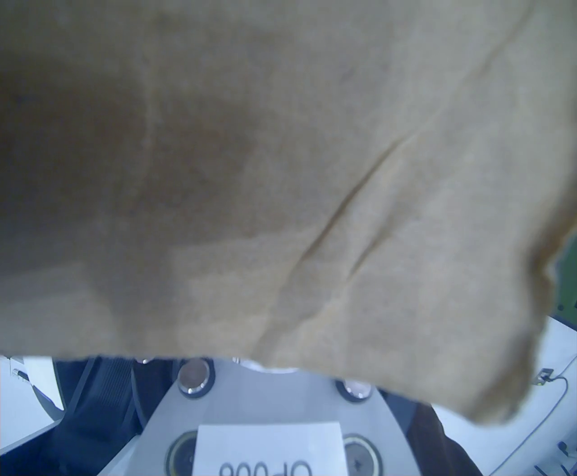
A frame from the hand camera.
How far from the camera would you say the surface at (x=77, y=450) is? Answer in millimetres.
Estimated at 397 millimetres.
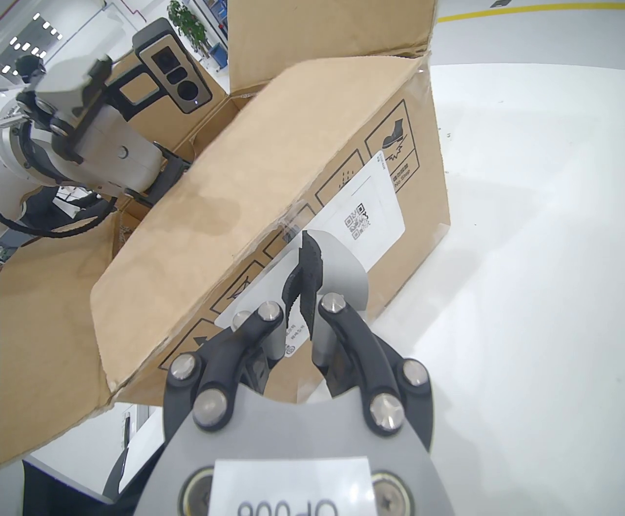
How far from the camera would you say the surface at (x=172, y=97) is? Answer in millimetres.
Estimated at 201 millimetres.
